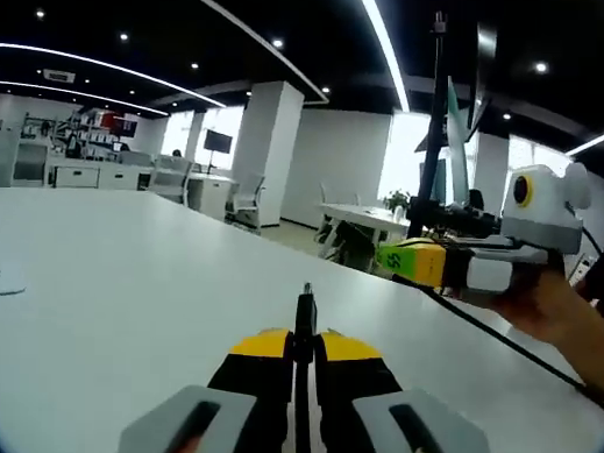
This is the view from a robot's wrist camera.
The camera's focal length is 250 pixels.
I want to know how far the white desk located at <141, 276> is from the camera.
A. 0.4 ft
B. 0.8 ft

B

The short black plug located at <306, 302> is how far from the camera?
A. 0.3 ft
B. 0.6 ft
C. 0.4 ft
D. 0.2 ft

C

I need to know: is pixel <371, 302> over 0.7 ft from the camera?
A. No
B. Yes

B

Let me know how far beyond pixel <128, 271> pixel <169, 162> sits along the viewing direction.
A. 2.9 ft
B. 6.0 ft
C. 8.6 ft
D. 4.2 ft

B

